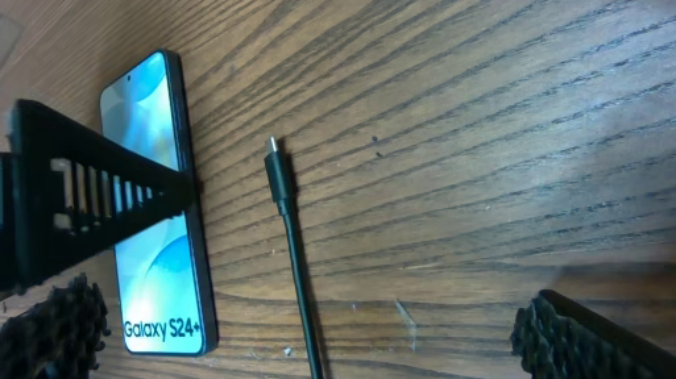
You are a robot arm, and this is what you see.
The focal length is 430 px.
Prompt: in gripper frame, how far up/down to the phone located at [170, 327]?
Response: Move 98 mm down.

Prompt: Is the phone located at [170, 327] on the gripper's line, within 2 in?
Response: Nope

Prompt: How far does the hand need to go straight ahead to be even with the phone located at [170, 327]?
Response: Still 86 mm.

